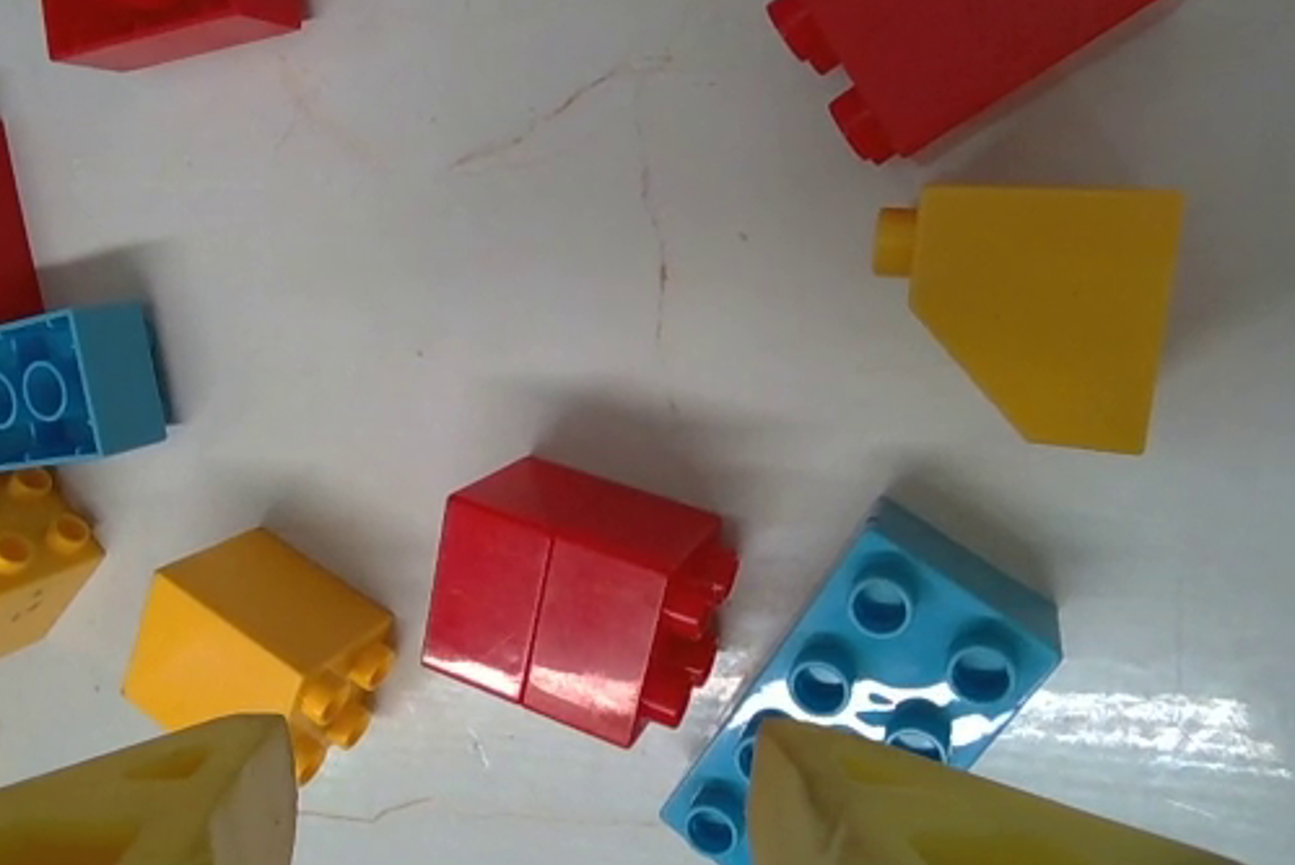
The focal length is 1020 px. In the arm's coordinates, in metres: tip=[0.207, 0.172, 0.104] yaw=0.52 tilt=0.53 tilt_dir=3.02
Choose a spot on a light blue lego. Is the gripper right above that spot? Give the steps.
Light blue lego: pixel (865, 676)
Where the gripper would land: (750, 523)
Offset right in the image: about 0.022 m
Offset up in the image: about -0.016 m
Image right, in the arm's axes = (cos(yaw), sin(yaw)) = (cos(0.52), sin(0.52)) = (0.868, 0.497)
Image up, in the arm's axes = (-sin(yaw), cos(yaw)) = (-0.497, 0.868)
Move = offset right * image right + offset up * image up = 0.022 * (0.868, 0.497) + (-0.016) * (-0.497, 0.868) = (0.027, -0.003) m
Target = tip + move = (0.207, 0.172) + (0.027, -0.003) = (0.234, 0.169) m
Distance to move = sqrt(0.027^2 + (-0.003)^2) = 0.027 m
Lined up (within 0.02 m)? 0.027 >= 0.02, so no
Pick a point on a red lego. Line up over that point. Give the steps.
Red lego: pixel (580, 598)
Where the gripper would land: (750, 523)
Offset right in the image: about -0.019 m
Offset up in the image: about -0.007 m
Image right, in the arm's axes = (cos(yaw), sin(yaw)) = (cos(0.52), sin(0.52)) = (0.868, 0.497)
Image up, in the arm's axes = (-sin(yaw), cos(yaw)) = (-0.497, 0.868)
Move = offset right * image right + offset up * image up = -0.019 * (0.868, 0.497) + (-0.007) * (-0.497, 0.868) = (-0.013, -0.016) m
Target = tip + move = (0.207, 0.172) + (-0.013, -0.016) = (0.194, 0.156) m
Distance to move = sqrt((-0.013)^2 + (-0.016)^2) = 0.021 m
Lined up to begin with (within 0.02 m)? 0.021 >= 0.02, so no
